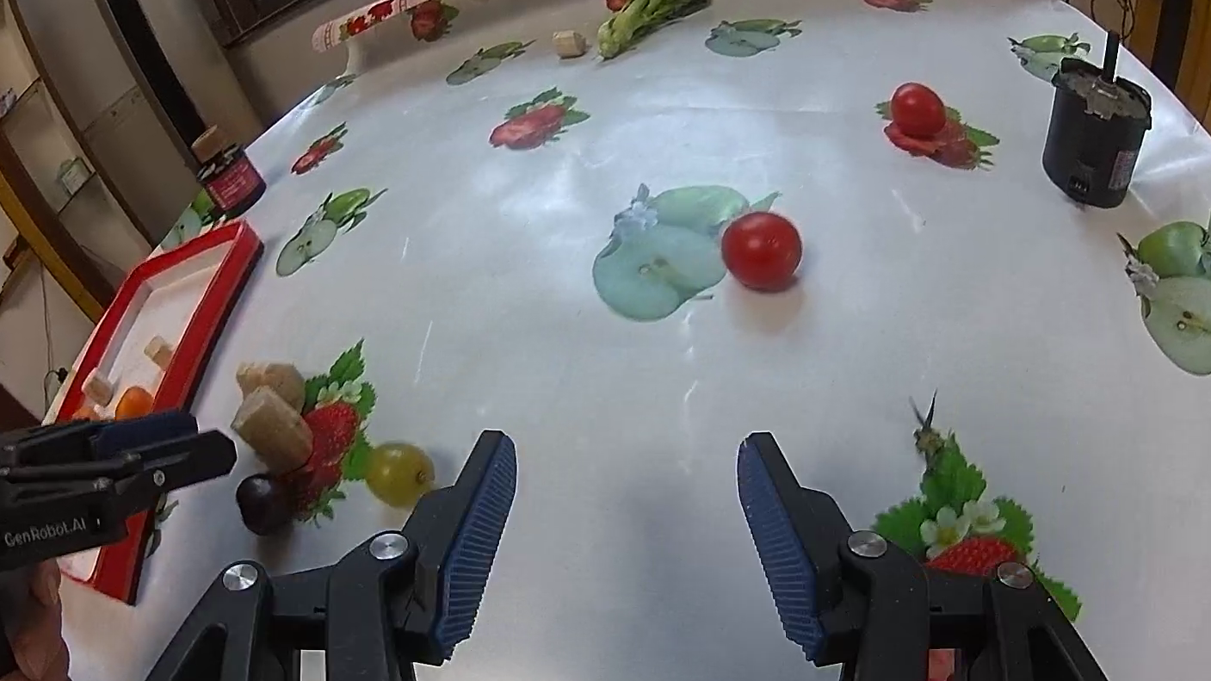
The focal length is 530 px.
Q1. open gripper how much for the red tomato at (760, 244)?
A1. Approx. 0.032 m

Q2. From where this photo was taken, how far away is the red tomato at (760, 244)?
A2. Approx. 0.200 m

